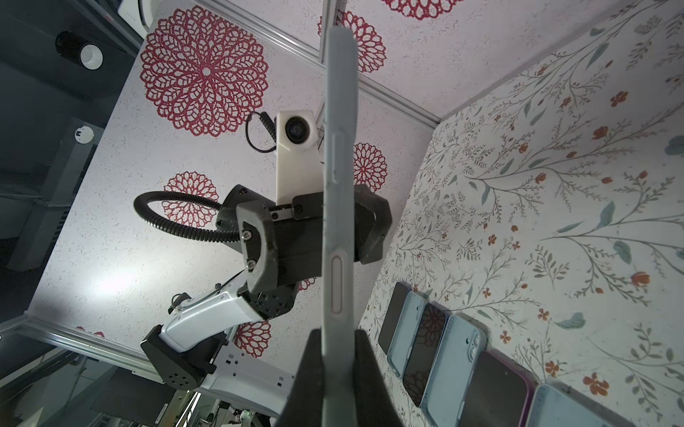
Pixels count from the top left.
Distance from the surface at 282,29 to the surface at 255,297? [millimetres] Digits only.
768

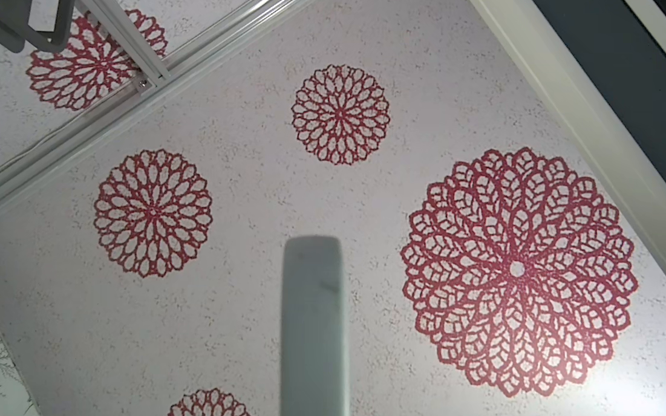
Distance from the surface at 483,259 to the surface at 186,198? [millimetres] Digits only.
518

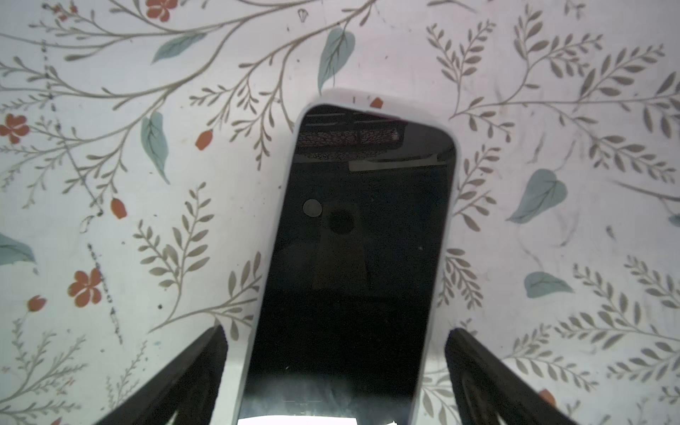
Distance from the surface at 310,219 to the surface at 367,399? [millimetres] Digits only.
76

